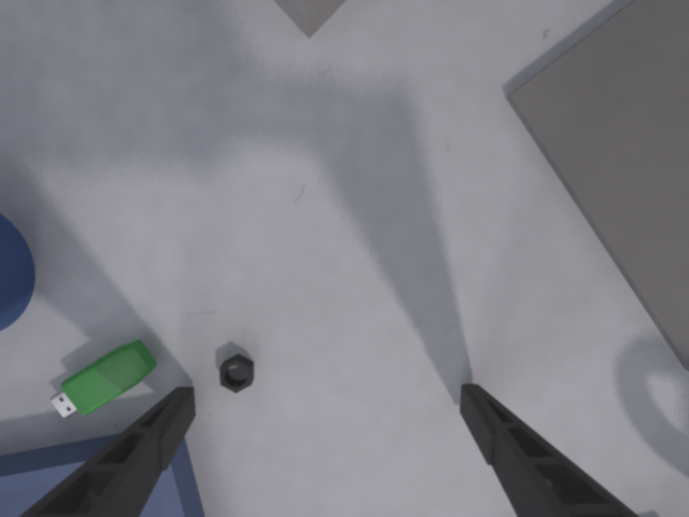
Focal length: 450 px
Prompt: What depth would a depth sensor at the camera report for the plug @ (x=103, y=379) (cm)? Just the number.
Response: 13.4

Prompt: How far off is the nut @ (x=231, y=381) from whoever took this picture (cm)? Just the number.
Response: 14.1

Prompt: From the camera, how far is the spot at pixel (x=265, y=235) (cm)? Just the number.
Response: 13.7

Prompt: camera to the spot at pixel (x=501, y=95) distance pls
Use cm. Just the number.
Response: 13.4

